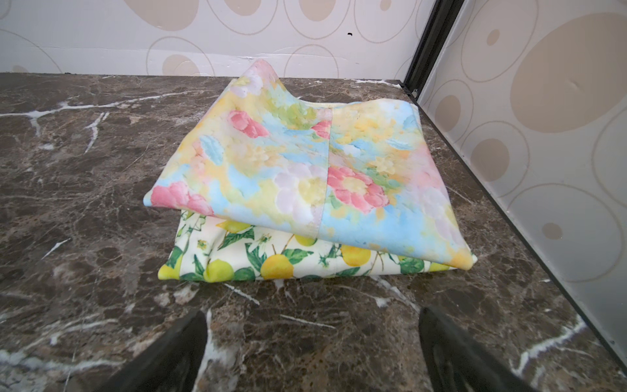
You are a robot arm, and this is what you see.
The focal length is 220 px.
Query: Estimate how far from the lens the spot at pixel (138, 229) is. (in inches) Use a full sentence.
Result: The spot at pixel (138, 229) sits 7.2 inches from the camera.
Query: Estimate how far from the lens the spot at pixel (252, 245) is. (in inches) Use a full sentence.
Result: The spot at pixel (252, 245) sits 6.1 inches from the camera.
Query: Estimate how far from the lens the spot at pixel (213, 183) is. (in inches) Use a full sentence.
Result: The spot at pixel (213, 183) sits 5.6 inches from the camera.
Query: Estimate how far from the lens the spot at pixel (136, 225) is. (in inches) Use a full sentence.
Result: The spot at pixel (136, 225) sits 7.3 inches from the camera.
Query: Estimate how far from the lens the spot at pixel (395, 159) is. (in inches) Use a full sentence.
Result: The spot at pixel (395, 159) sits 7.8 inches from the camera.
